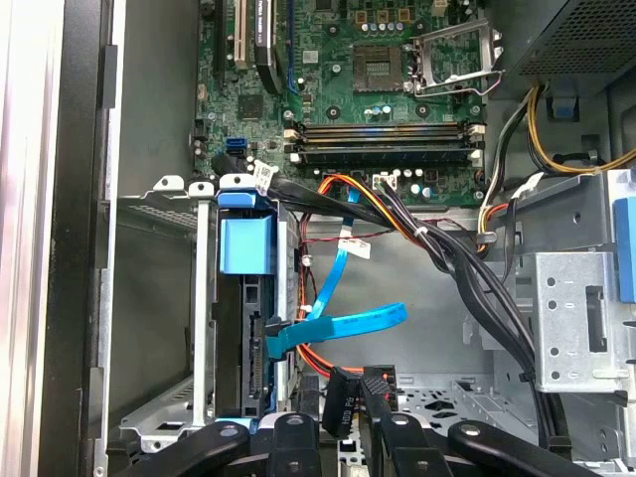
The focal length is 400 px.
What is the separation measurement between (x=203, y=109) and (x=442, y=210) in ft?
0.73

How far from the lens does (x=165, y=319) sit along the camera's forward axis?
0.29 meters

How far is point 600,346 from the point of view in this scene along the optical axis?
16.9cm

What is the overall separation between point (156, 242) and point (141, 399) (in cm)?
10.3

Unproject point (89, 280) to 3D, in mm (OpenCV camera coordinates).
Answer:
(-101, 17, 176)

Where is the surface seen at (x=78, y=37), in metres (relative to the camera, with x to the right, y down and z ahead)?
(-0.112, -0.097, 0.183)

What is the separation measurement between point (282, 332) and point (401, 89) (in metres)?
0.26

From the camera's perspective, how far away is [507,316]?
0.22 meters

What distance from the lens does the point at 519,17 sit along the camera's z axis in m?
0.27

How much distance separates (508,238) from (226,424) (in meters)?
0.21

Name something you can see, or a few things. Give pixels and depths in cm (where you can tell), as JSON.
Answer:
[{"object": "disk", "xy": [243, 338], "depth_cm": 18.8}, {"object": "flat blue data cable", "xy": [343, 320]}, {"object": "black connector", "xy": [348, 397]}]

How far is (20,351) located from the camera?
0.35 m

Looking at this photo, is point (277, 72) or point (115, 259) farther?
point (277, 72)

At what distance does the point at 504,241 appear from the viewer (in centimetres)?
28.0

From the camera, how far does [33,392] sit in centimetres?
35.0

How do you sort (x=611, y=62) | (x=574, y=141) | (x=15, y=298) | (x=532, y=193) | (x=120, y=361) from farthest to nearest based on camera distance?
(x=15, y=298)
(x=574, y=141)
(x=611, y=62)
(x=532, y=193)
(x=120, y=361)

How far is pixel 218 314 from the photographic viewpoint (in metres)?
0.19
